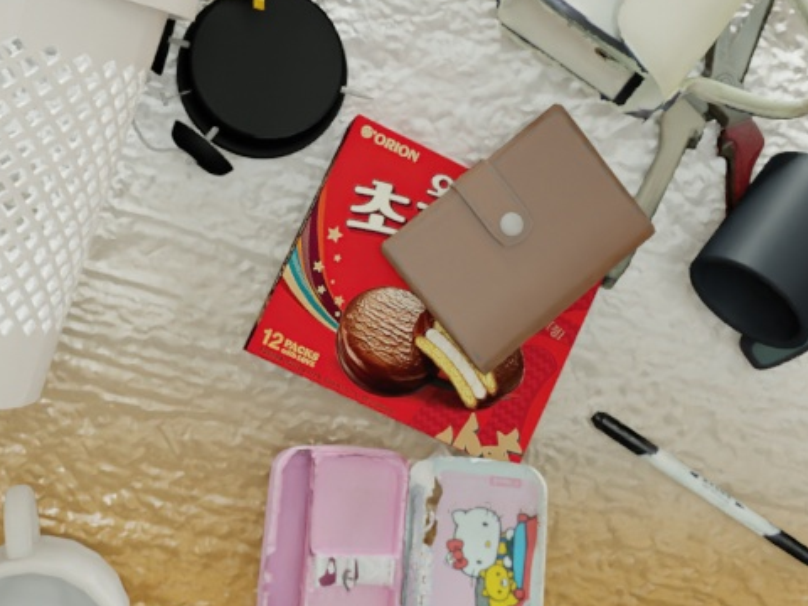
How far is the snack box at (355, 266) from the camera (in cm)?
80.6
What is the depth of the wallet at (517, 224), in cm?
78.9
